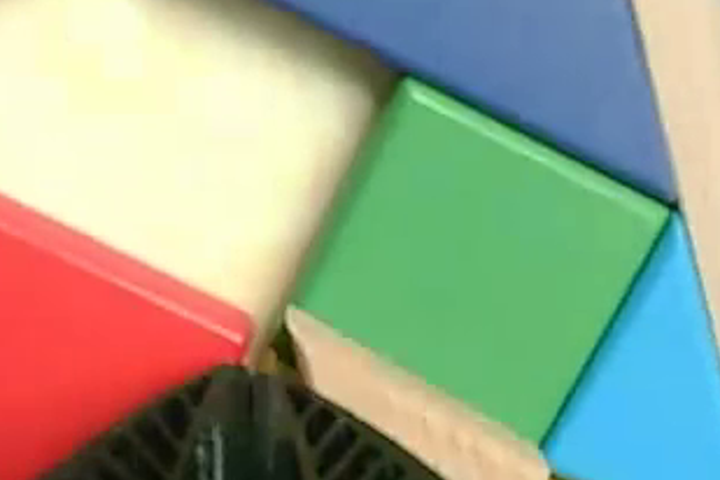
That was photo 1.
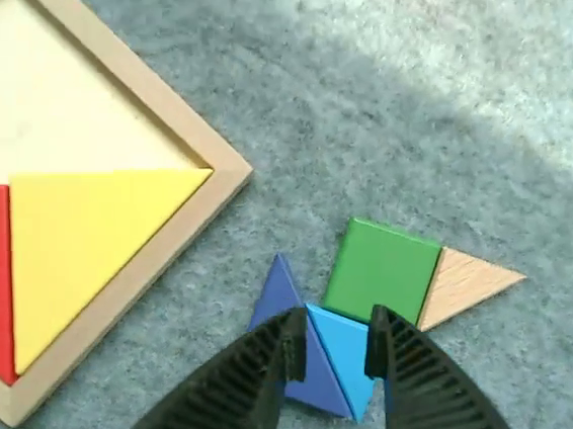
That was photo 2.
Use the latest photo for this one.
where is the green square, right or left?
Right.
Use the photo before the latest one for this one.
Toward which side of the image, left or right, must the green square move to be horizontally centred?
Left.
